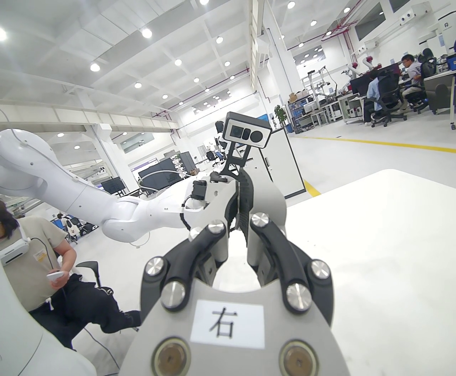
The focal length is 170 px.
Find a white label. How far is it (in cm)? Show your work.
Location: (219, 323)
Edge pixels: (193, 321), (264, 327)
Apparent size = √((264 − 193)² + (327 − 321)²) = 71 px
True size ≈ 2.4 cm
Depth = focal length × true size ÷ apparent size = 170 × 2.4 ÷ 71 = 5.7 cm
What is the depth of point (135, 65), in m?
4.29
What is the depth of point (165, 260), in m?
0.07
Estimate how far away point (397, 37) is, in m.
4.24
